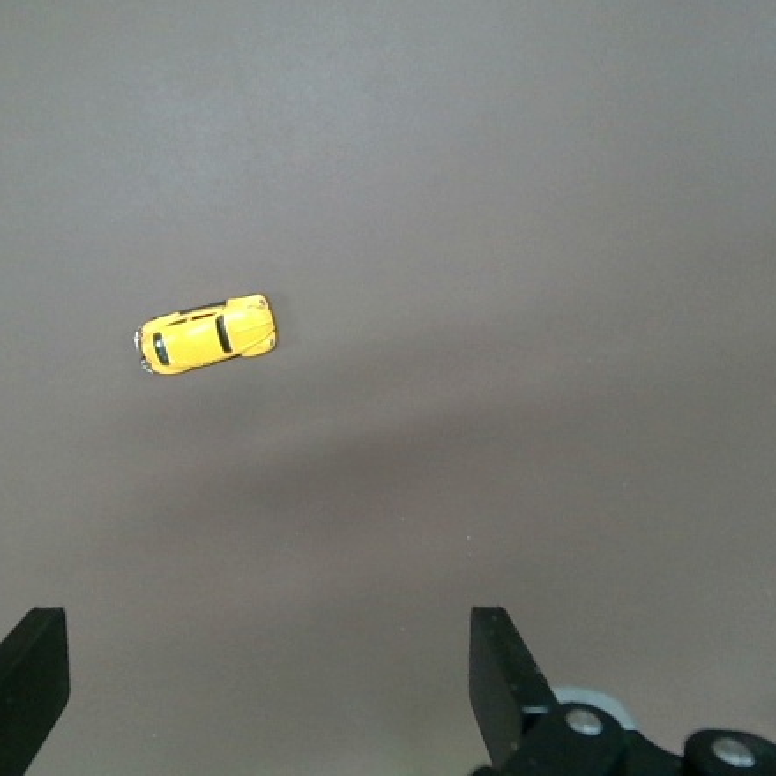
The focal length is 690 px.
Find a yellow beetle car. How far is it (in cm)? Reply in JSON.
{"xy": [212, 334], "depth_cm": 52.4}
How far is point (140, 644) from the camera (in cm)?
60.5
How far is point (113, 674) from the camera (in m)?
0.610
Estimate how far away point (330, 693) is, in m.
0.619
